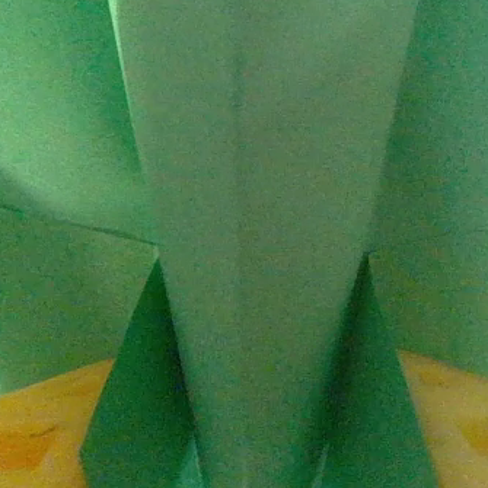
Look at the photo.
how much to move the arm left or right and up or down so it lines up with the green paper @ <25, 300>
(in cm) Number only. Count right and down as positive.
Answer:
[-3.6, -1.6]
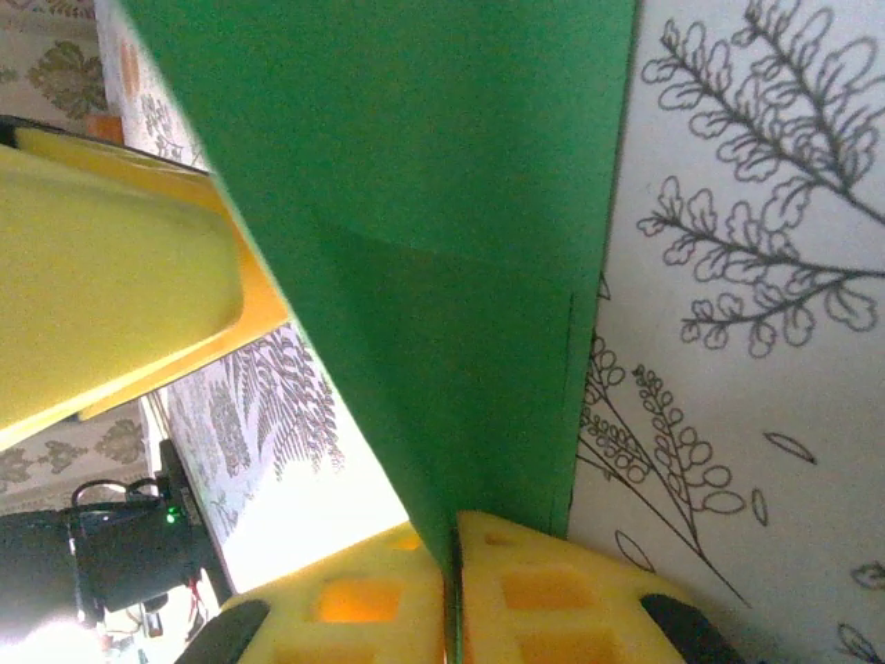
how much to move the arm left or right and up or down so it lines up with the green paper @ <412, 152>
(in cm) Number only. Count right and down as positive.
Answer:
[-0.6, -6.2]
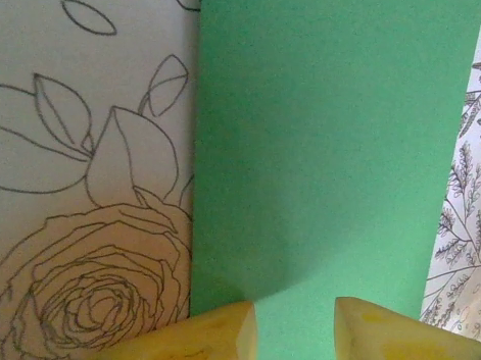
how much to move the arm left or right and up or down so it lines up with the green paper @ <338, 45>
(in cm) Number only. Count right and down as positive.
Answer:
[0.9, -5.9]
